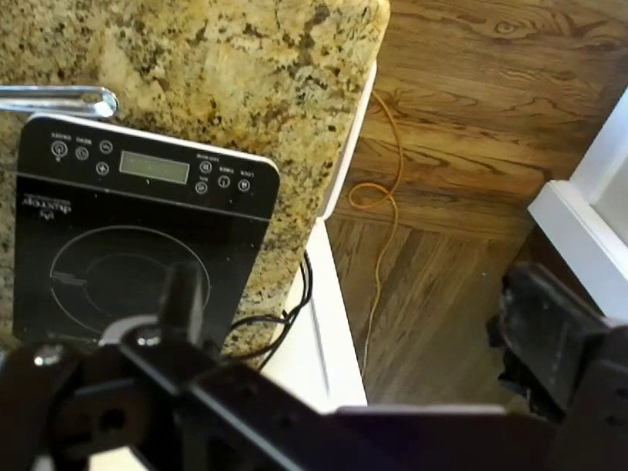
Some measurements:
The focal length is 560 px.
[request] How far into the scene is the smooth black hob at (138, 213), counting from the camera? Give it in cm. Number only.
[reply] 65
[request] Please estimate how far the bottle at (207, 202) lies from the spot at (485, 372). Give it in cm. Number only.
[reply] bottle not visible
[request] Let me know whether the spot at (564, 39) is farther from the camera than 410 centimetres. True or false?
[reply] false
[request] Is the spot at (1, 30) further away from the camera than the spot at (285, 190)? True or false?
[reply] false
